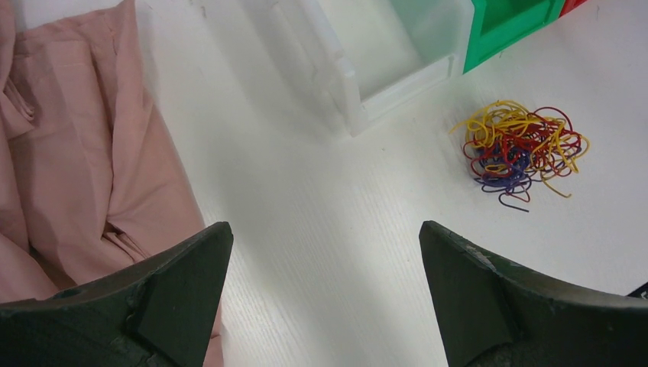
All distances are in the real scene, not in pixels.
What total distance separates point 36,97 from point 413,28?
0.325 m

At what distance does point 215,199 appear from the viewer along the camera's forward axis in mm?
287

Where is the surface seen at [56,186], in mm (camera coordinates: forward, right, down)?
(247, -207, 1)

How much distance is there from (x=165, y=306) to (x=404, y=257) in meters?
0.264

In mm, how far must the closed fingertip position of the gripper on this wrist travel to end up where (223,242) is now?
44

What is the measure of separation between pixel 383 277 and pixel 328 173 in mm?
112

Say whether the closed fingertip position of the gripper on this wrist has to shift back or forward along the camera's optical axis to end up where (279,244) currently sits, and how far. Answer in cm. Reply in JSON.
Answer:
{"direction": "forward", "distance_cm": 14.8}

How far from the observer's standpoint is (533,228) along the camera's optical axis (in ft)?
1.150

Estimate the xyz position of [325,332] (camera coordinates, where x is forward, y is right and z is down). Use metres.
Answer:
(0.305, -0.004, 0.138)

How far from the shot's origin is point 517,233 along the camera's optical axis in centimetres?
34.7

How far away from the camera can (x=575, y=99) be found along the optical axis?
14.22 inches

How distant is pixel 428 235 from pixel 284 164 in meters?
0.187

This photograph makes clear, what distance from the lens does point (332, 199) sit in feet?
1.009

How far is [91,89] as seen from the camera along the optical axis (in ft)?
0.816

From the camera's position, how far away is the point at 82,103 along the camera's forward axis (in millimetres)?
245

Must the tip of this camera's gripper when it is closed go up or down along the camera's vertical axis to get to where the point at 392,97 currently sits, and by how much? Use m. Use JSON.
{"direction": "up", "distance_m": 0.092}

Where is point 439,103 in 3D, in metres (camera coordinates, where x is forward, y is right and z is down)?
(0.330, 0.111, -0.081)

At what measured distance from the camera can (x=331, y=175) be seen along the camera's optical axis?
0.308 metres

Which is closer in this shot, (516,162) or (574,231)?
(516,162)

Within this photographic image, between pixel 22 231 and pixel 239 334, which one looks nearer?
pixel 22 231

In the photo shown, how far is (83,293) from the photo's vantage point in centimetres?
7.3

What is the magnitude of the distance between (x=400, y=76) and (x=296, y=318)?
249mm

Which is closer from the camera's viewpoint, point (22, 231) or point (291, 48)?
point (22, 231)

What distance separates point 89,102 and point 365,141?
8.94 inches

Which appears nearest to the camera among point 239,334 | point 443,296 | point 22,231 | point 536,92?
point 443,296

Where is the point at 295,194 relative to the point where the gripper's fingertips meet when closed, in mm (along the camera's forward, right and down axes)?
(152, -29, -9)

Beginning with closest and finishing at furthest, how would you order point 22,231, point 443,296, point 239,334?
point 443,296 < point 22,231 < point 239,334
